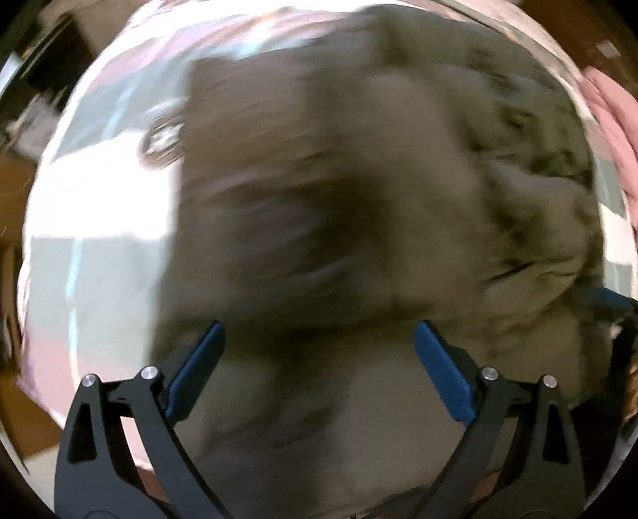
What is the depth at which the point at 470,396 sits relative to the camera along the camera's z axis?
0.059 meters

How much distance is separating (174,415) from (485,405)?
0.099m

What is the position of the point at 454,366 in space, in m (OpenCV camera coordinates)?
(0.052, 0.043, 0.077)

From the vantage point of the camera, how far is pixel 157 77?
0.919 feet

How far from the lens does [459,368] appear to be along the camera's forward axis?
75 mm

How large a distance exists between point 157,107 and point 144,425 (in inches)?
16.23

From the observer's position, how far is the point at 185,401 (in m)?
0.067

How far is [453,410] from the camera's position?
66 millimetres

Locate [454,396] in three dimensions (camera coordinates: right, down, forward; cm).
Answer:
(5.0, 5.2, 6.9)

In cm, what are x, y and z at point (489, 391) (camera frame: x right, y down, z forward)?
(5.8, 4.7, 5.8)

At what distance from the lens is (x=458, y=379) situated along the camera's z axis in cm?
7.0

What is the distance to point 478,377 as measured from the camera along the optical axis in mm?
67

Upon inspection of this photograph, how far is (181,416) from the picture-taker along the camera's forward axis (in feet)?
0.196

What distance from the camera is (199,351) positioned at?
0.089 metres
